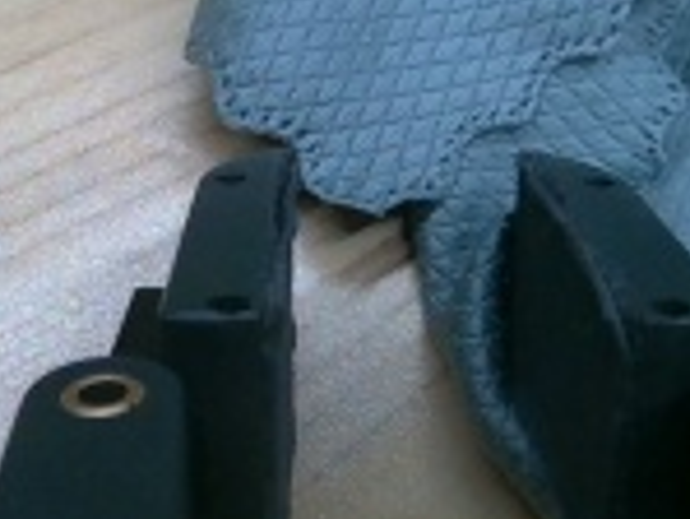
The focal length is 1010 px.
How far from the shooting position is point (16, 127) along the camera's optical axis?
0.12m

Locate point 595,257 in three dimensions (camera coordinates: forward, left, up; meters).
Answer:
(0.081, -0.020, 0.000)

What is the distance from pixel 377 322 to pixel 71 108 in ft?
0.16

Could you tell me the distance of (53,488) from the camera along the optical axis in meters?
0.06

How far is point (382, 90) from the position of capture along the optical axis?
10.3 cm

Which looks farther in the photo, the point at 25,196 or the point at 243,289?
the point at 25,196

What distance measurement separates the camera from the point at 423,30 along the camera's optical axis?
10.6cm

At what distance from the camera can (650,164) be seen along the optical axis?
104mm

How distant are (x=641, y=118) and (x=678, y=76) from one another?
13mm

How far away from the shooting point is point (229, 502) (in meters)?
0.08

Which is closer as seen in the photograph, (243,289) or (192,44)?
(243,289)

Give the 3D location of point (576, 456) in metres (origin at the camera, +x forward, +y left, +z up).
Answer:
(0.082, -0.018, -0.016)

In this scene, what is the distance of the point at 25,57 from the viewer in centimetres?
12.8

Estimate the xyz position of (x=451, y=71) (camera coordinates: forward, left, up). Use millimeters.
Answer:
(105, -11, 20)

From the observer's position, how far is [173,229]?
11.8 centimetres

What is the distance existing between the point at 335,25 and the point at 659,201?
0.125ft

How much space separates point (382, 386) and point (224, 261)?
3.6 cm

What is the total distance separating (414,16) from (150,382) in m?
0.05

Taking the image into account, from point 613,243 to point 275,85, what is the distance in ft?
0.12

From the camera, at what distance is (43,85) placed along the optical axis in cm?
12.6
